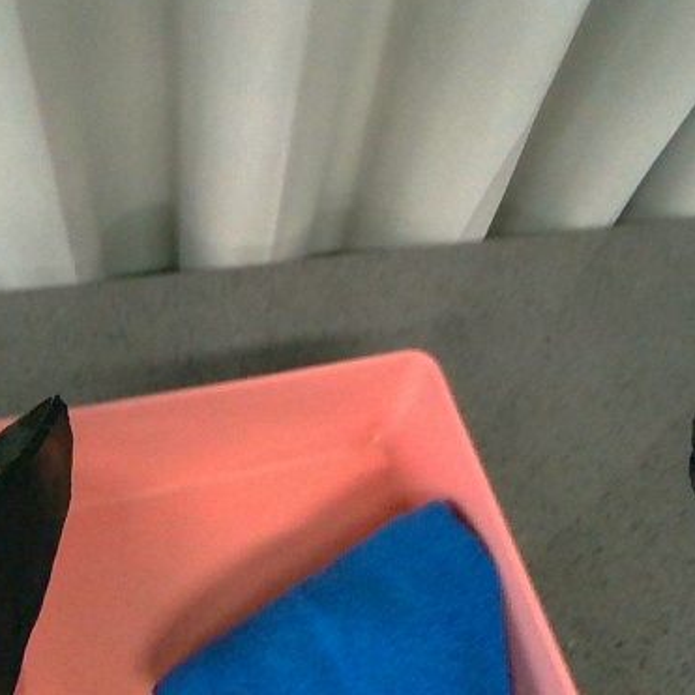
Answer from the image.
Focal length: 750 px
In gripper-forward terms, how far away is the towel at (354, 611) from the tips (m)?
about 0.148 m
